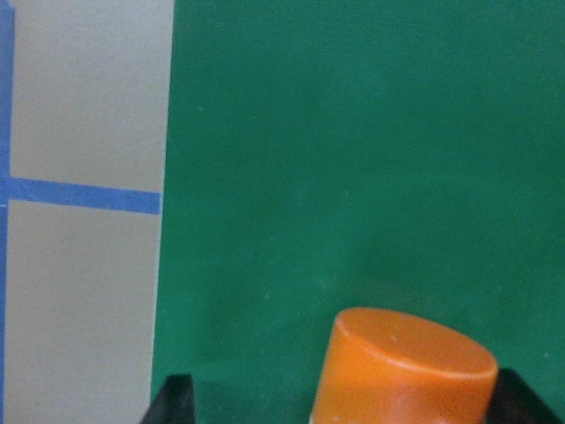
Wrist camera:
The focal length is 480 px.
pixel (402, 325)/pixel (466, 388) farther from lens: pixel (402, 325)
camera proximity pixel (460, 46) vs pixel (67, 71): pixel (460, 46)
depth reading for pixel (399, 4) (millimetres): 144
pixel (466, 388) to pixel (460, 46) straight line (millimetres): 98
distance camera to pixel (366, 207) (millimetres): 151
